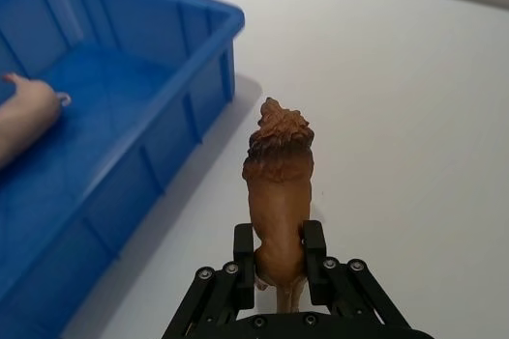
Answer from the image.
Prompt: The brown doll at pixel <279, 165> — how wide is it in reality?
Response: 0.027 m

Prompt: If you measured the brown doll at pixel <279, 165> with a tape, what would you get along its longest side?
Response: 0.075 m

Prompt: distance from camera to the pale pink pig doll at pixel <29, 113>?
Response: 0.256 m

